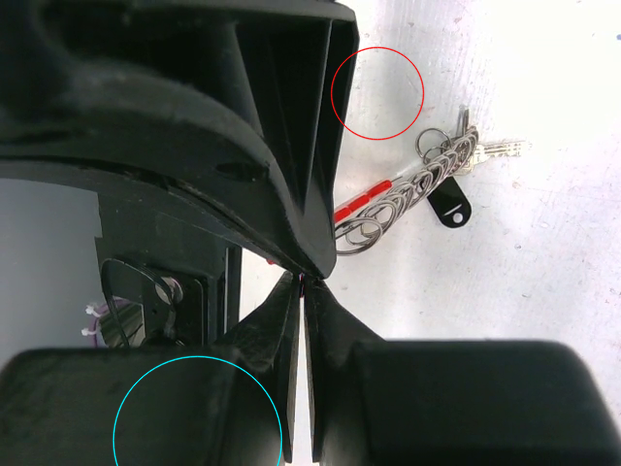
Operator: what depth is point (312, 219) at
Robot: ~11.3 cm
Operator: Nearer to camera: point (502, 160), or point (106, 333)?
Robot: point (502, 160)
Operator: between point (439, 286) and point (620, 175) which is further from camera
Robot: point (439, 286)
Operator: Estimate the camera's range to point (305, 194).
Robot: ~10.5 cm
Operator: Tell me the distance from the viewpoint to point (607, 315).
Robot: ~25.8 cm
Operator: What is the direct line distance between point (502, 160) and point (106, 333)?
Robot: ~42.9 cm
